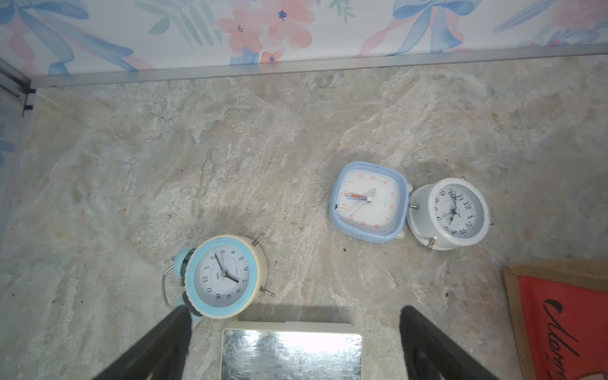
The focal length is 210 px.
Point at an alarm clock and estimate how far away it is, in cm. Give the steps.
Location: (370, 194)
Edges: (363, 239), (375, 164)
Apparent size = √((375 − 363)² + (239 − 164)²) = 76 px
Physical size ≈ 9.3 cm
Depth = focal length × physical size ÷ apparent size = 210 × 9.3 ÷ 76 = 25.7 cm
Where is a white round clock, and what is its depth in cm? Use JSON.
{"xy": [448, 214], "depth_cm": 26.8}
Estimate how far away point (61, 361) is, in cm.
24.8
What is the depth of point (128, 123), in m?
0.33
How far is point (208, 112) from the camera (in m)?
0.34
